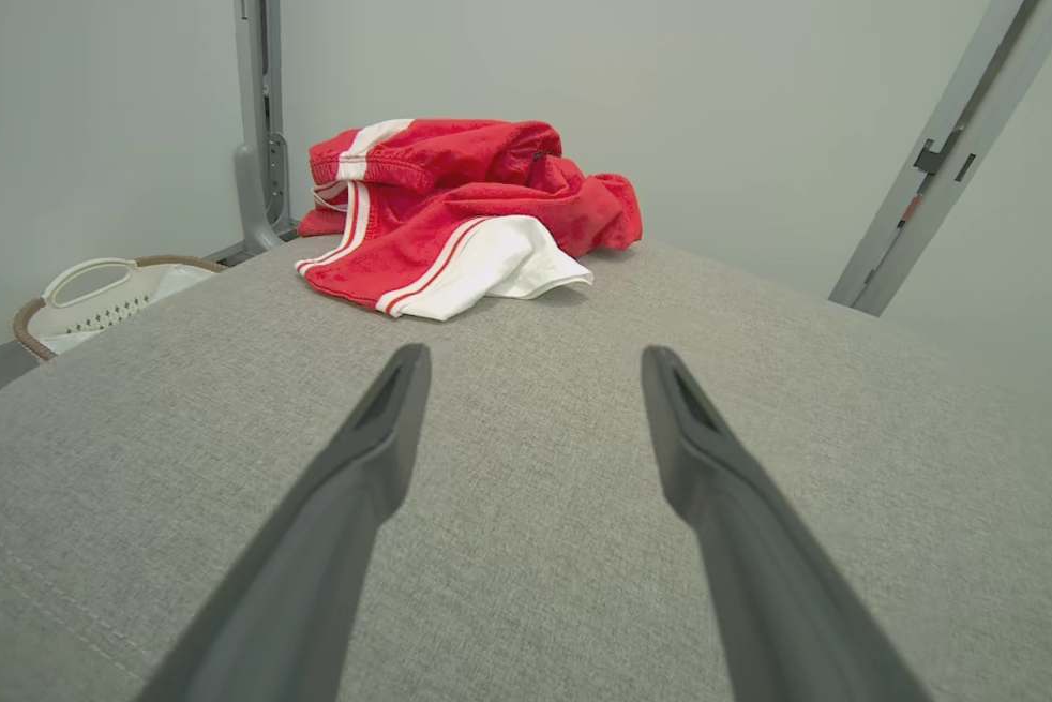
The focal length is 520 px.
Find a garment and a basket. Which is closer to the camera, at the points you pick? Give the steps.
Garment: at (465, 211), depth ≈ 36.9 cm
Basket: at (91, 296), depth ≈ 63.2 cm
Depths: 36.9 < 63.2
Closer: garment
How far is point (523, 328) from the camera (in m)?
0.328
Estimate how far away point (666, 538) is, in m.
0.226
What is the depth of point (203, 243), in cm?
80.1
